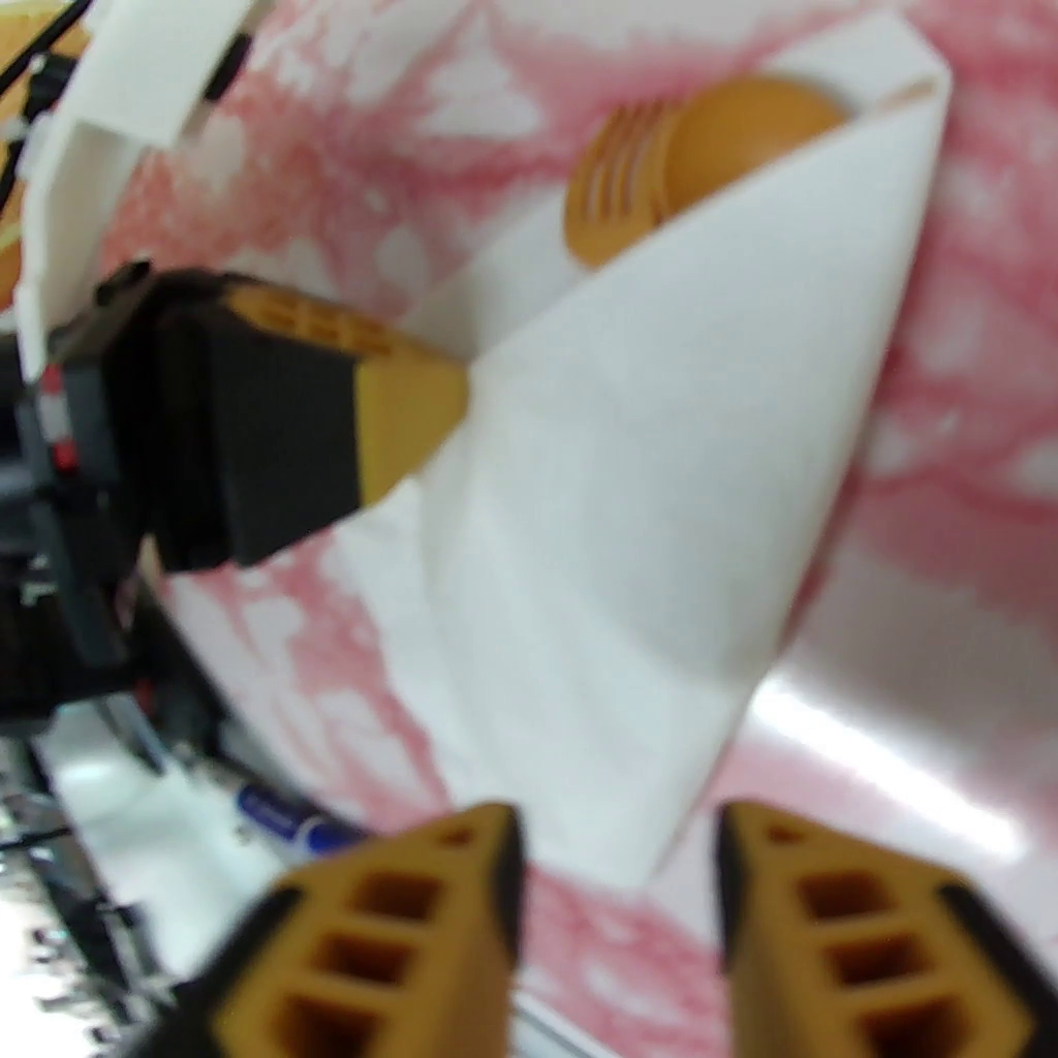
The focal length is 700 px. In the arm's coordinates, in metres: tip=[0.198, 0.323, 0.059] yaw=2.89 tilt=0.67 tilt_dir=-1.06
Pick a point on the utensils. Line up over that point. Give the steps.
Utensils: at (691, 154)
Going straight down, the gripper lands at: (767, 718)
Offset right in the picture ≈ -0.005 m
Offset up in the picture ≈ 0.116 m
Picture right, in the arm's axes = (cos(yaw), sin(yaw)) = (cos(2.89), sin(2.89)) = (-0.969, 0.249)
Picture up, in the arm's axes = (-sin(yaw), cos(yaw)) = (-0.249, -0.969)
Move = offset right × picture right + offset up × picture up = -0.005 × (-0.969, 0.249) + 0.116 × (-0.249, -0.969) = (-0.024, -0.114) m
Target = tip + move = (0.198, 0.323) + (-0.024, -0.114) = (0.174, 0.209) m
Length of the move = √((-0.024)² + (-0.114)²) = 0.116 m
Lined up to begin with (within 0.02 m)? 0.116 ≥ 0.02, so no
